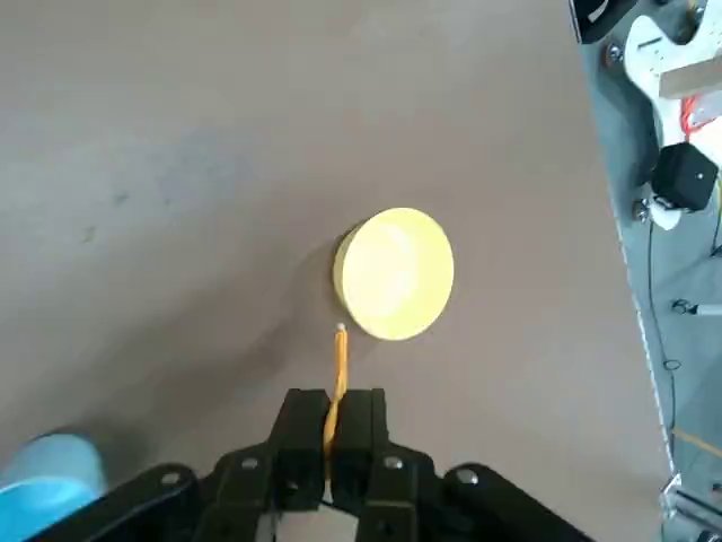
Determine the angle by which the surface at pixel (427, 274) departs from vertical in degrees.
22
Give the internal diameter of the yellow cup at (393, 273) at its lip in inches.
4
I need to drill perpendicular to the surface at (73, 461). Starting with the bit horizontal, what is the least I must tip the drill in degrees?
7
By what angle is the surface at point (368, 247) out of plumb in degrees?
86
